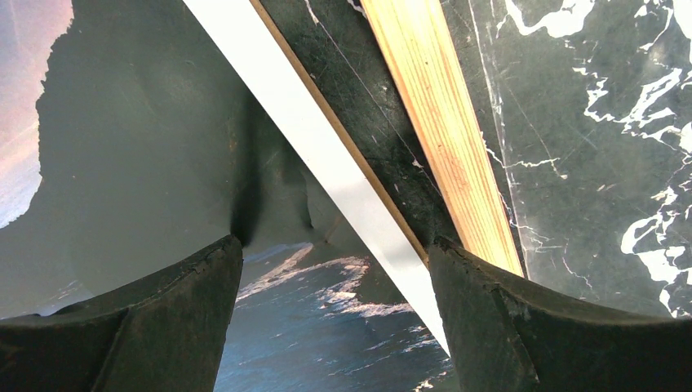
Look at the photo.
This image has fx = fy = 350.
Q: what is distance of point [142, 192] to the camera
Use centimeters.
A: 14 centimeters from the camera.
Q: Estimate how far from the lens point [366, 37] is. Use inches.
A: Looks like 4 inches.
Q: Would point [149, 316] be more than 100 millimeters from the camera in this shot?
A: Nope.
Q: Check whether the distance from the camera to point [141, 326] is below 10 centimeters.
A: Yep.
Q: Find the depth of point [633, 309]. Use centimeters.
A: Point [633, 309] sits about 18 centimeters away.
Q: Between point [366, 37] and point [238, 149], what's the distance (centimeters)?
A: Looks like 6 centimeters.
